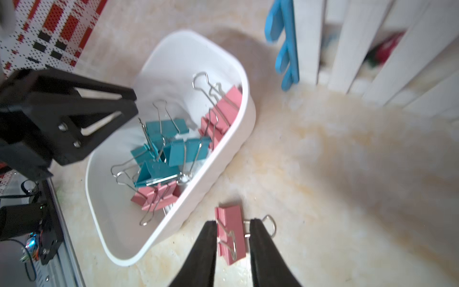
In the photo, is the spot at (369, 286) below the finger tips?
yes
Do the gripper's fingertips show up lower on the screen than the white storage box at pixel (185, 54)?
yes
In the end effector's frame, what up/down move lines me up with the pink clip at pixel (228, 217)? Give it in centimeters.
down: 5.8 centimeters
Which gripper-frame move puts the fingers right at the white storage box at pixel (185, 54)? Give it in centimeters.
left: 6.4 centimeters, up: 8.9 centimeters, forward: 18.3 centimeters
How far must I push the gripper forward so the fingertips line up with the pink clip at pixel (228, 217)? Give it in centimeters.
roughly 5.8 centimeters
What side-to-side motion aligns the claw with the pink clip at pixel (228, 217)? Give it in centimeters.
left: 0.3 centimeters
